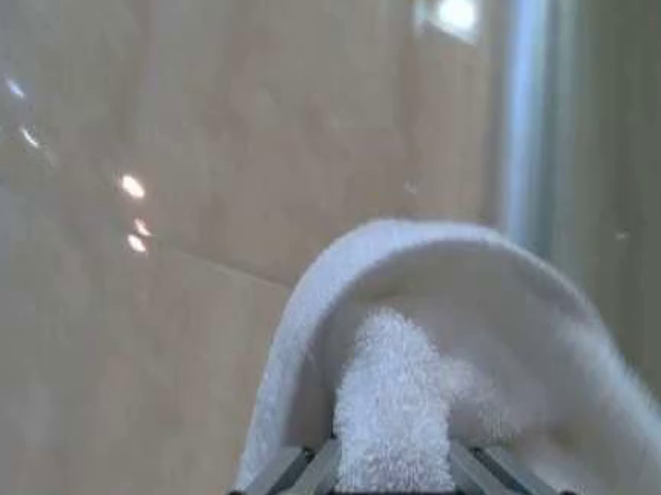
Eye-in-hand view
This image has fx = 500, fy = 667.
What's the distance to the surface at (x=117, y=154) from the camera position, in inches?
16.7in.

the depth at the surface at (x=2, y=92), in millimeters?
410mm.

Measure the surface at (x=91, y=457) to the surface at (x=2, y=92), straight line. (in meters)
0.227m.

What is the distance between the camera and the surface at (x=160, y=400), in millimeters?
389mm.

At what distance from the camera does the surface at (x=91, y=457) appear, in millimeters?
373mm.

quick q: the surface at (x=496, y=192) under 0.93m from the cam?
Yes.

